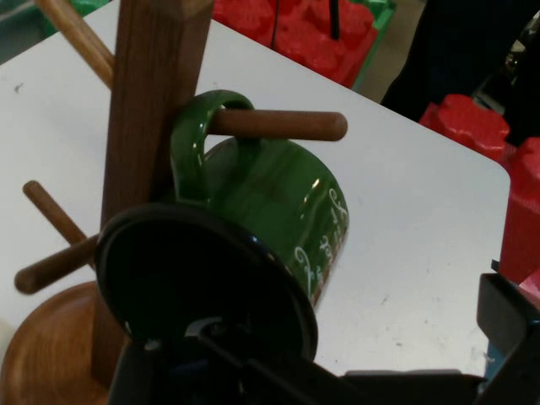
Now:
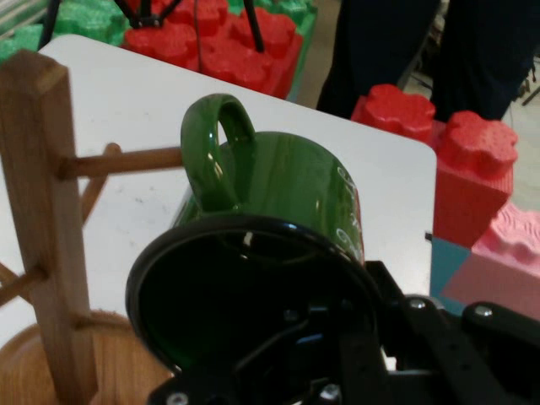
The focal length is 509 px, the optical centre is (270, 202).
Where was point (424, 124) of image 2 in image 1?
[497, 144]
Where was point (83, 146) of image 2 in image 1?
hidden
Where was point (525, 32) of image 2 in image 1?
out of view
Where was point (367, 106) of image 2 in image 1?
[439, 114]
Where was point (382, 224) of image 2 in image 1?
[448, 243]
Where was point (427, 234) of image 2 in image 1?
[494, 264]
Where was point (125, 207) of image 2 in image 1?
hidden
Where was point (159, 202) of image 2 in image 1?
hidden
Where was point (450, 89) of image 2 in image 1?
[525, 112]
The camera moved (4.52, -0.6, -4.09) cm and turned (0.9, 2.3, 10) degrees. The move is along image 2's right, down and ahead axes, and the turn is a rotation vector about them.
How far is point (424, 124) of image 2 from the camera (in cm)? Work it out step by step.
Same point in image 1: (497, 144)
Lens distortion: small
Corrected for the turn = (497, 144) rotated by (-0.9, -2.3, -10) degrees = (460, 117)
Parallax in x = 460 - 424 = 36 px
Pixels from centre = 460 - 270 = 190 px
Depth = (focal length · move right - pixels from centre · move ahead) / parallax = (509 · 4.52 - 190 · (-4.09)) / 36 = (2300.68 - (-777.1)) / 36 = 3077.78 / 36 = 85.5 cm
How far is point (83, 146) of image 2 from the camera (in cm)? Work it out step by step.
Same point in image 1: hidden, so can't triangulate
Estimated depth ≈ 61.9 cm
